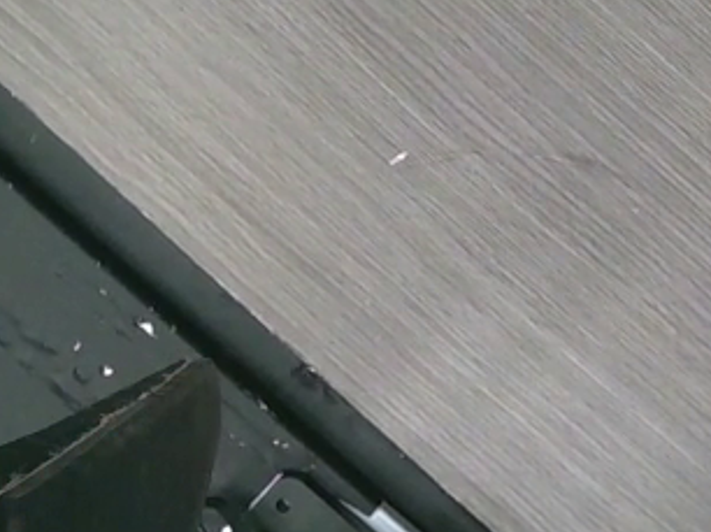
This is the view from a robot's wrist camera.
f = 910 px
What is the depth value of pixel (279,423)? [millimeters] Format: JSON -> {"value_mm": 421}
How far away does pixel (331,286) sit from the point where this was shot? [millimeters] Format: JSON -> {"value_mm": 409}
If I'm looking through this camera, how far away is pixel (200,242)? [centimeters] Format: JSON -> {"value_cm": 42.1}
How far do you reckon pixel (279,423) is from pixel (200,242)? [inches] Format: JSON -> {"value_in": 3.5}
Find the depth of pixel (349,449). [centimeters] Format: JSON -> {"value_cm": 42.3}
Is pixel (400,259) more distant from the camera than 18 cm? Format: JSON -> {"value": true}
